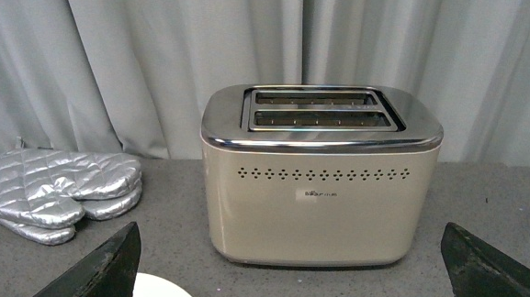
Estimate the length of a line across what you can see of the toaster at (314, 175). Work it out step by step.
True size ≈ 23.0 cm
Edge pixels: (205, 175), (431, 175)
Apparent size = 431 − 205 = 226 px
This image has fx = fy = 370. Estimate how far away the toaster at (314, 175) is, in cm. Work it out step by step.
Depth = focal length × true size / apparent size = 370 × 23.0 / 226 = 37.7 cm
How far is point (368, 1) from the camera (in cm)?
54.8
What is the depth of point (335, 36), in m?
0.552
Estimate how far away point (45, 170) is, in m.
0.564
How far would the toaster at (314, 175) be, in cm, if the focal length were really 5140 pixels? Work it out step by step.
Depth = focal length × true size / apparent size = 5140 × 23.0 / 226 = 523.1 cm
